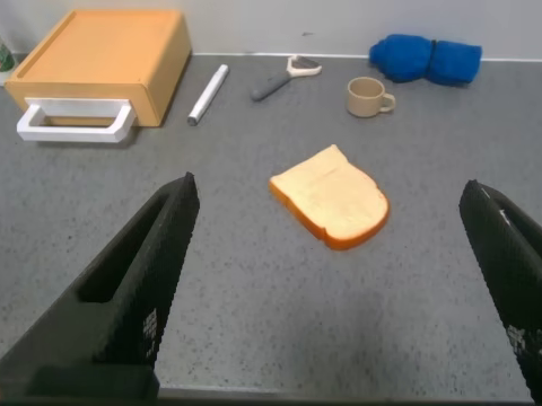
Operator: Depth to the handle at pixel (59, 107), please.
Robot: approximately 51.4 cm
